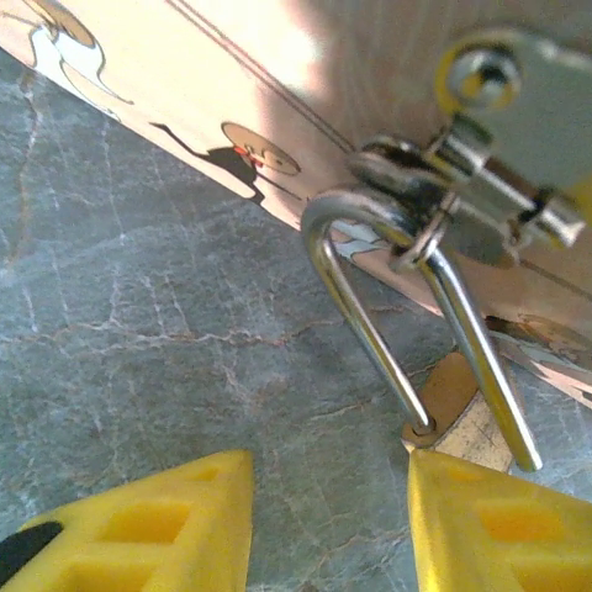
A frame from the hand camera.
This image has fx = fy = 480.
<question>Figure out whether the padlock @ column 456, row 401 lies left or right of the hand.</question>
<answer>right</answer>
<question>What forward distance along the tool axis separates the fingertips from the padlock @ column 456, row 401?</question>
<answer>~0.7 cm</answer>
